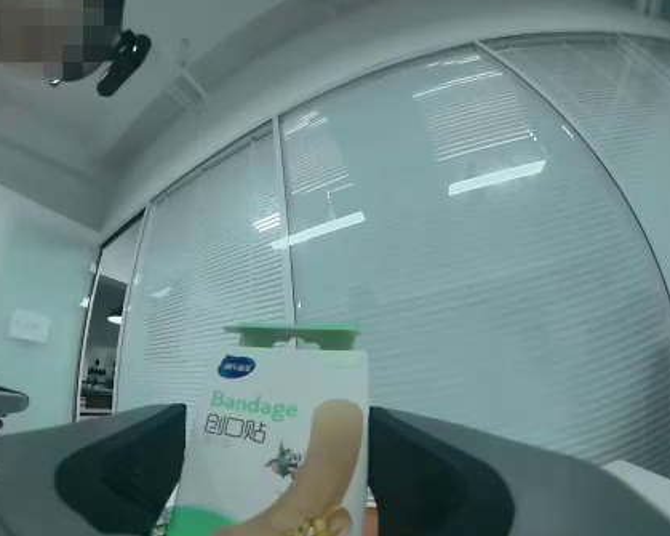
Query: If I'm looking through this camera, how far away is the spot at pixel (414,117)?
(A) 0.834 m
(B) 0.505 m
Result: A
Query: Please estimate how far the spot at pixel (443,256) lies from the spot at pixel (424,226).
(A) 0.214 m
(B) 0.452 m
(C) 0.048 m
(D) 0.101 m
Result: D
Query: Could you tell me how far apart the spot at pixel (414,117) and the spot at pixel (328,236) really are?
(A) 0.558 m
(B) 0.161 m
(C) 0.299 m
Result: A
Query: At what distance from the camera does the spot at pixel (328,236) appear?
(A) 0.189 m
(B) 0.379 m
(C) 0.763 m
Result: C
Query: The spot at pixel (354,260) — depth?
(A) 0.706 m
(B) 0.369 m
Result: A
Query: How far apart, point to point, are the spot at pixel (191,184) and the spot at pixel (354,260)?
(A) 3.913 m
(B) 2.104 m
(C) 0.609 m
(D) 1.132 m
Result: D
Query: whats closer to the camera the spot at pixel (424,226) or the spot at pixel (280,162)
(A) the spot at pixel (424,226)
(B) the spot at pixel (280,162)
Result: A
Query: Along the viewing direction, how far away is the spot at pixel (443,256)?
(A) 0.310 m
(B) 0.631 m
Result: B
